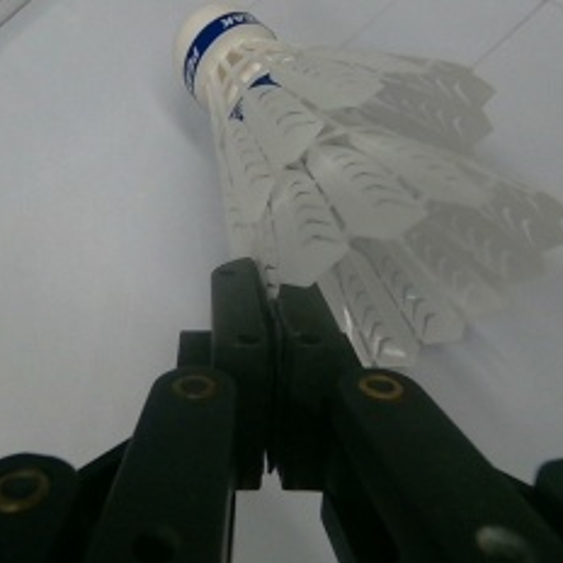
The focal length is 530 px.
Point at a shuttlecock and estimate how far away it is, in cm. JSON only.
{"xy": [345, 171], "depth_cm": 9.9}
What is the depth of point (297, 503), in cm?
12.9
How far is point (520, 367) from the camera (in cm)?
12.6
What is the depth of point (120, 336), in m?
0.15
